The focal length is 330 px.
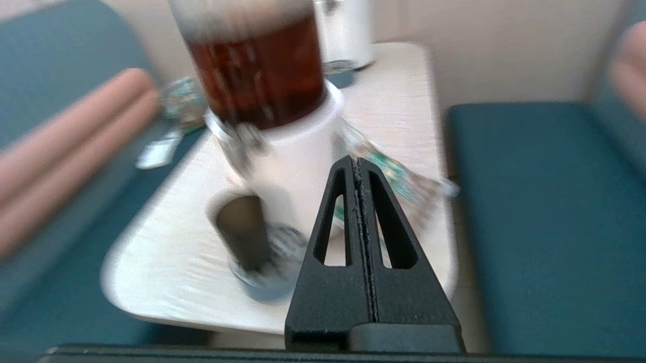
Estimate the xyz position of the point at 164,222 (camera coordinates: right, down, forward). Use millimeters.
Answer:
(-346, 86, 707)

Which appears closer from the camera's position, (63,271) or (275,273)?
(275,273)

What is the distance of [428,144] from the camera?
74.5cm

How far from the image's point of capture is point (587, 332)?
26.40 inches

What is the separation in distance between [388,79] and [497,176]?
478 mm

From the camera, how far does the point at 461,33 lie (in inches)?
50.12

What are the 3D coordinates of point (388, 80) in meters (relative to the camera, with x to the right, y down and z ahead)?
(0.206, -0.325, 1.030)

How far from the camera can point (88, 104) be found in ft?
4.13

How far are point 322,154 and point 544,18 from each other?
48.22 inches

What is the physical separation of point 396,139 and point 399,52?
0.56m

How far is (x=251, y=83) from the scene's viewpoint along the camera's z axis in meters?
0.41

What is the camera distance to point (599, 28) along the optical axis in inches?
46.35

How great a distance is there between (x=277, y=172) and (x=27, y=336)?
0.97m

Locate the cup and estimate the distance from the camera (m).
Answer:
(243, 233), 0.445 m

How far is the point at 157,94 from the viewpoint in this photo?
1584mm

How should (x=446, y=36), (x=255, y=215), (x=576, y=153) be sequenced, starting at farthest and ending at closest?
1. (x=446, y=36)
2. (x=576, y=153)
3. (x=255, y=215)

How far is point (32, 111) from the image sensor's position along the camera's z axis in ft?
3.66

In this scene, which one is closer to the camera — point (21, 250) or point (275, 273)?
point (275, 273)
